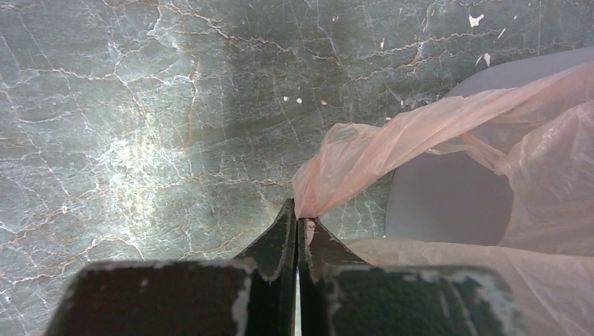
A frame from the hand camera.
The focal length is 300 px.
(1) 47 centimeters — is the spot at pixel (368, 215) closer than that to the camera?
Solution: Yep.
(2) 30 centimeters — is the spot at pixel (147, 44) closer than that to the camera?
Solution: Yep.
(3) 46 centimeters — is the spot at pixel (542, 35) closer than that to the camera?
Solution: Yep.
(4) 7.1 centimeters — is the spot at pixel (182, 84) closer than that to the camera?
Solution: Nope.
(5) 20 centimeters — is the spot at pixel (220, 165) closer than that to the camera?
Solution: Yep.
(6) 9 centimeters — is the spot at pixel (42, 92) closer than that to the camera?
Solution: Nope.
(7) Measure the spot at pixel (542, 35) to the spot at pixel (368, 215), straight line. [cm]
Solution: Approximately 16.4 centimeters.
